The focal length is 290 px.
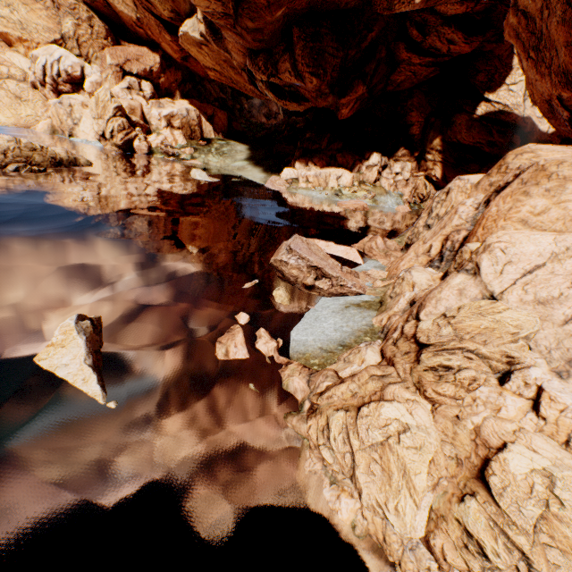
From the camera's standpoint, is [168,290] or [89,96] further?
[89,96]

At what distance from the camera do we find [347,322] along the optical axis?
40.3 ft

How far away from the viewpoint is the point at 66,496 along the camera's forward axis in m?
5.81

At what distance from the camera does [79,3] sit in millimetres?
49438

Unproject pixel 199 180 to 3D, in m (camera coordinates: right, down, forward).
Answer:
(-10.91, -13.29, 36.19)

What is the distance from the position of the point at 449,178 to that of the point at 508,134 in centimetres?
880

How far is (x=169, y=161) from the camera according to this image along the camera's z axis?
45844mm

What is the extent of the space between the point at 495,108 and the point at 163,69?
5777cm

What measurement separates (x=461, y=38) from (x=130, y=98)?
49.7 m

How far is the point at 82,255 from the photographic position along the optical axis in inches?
578

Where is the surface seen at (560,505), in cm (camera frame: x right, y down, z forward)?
(475, 379, 494)

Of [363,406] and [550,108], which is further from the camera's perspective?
[550,108]

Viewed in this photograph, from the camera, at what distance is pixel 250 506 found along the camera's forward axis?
20.3 feet

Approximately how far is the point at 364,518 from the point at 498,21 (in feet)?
156

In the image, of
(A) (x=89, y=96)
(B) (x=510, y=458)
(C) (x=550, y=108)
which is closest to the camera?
(B) (x=510, y=458)

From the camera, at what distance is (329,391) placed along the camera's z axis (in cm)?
713

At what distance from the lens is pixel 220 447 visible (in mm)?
7199

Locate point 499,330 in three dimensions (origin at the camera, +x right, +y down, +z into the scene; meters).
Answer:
(5.15, 1.07, 6.91)

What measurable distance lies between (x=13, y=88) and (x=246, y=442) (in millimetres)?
77898

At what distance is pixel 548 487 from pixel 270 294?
11143 mm

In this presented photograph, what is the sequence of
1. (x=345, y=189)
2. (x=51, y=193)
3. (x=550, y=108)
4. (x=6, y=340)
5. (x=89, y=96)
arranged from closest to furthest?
(x=6, y=340) → (x=51, y=193) → (x=550, y=108) → (x=345, y=189) → (x=89, y=96)

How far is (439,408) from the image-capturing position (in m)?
6.44

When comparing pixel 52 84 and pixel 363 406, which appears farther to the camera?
pixel 52 84
